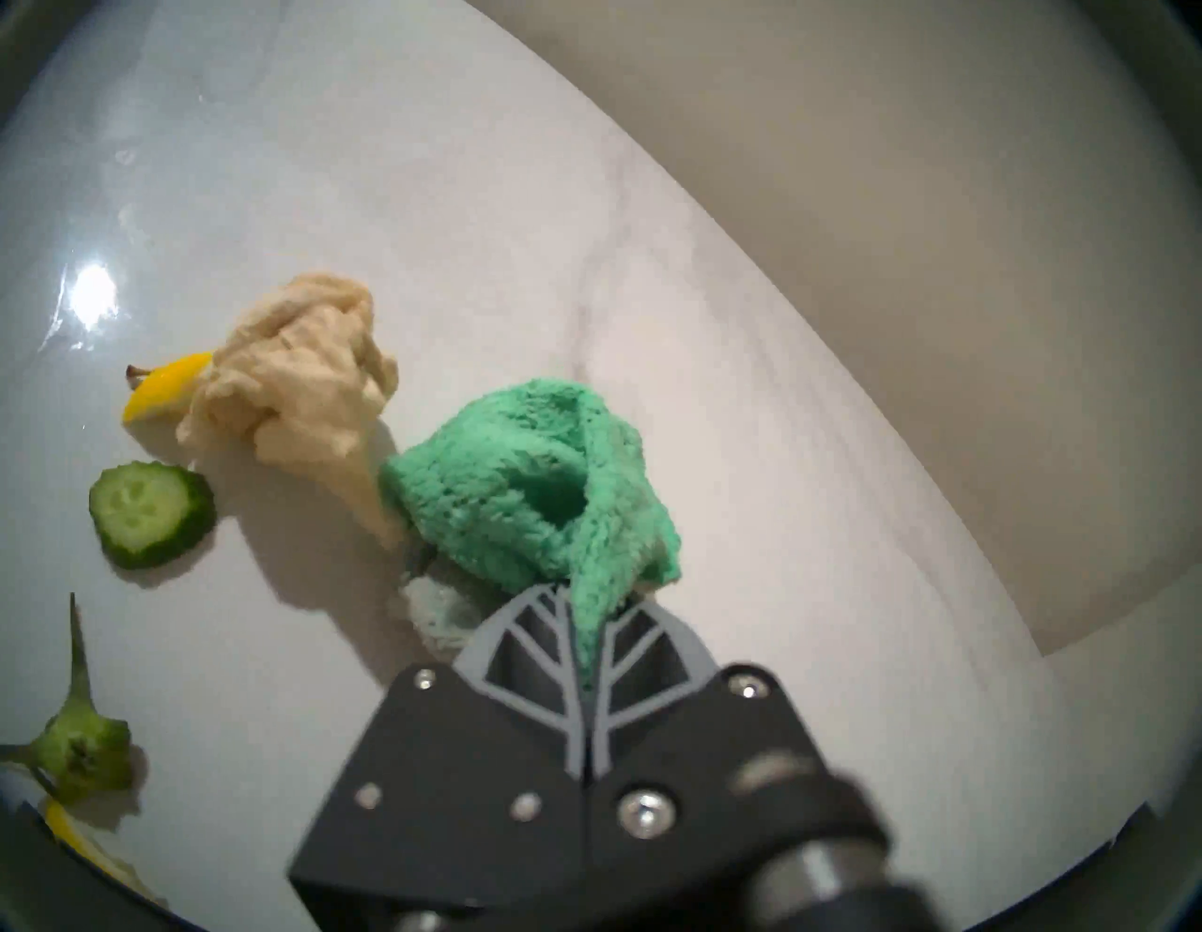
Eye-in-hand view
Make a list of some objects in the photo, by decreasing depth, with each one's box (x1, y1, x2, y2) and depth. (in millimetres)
- yellow lemon piece: [122, 352, 212, 423], 99 mm
- beige cloth: [177, 273, 407, 549], 90 mm

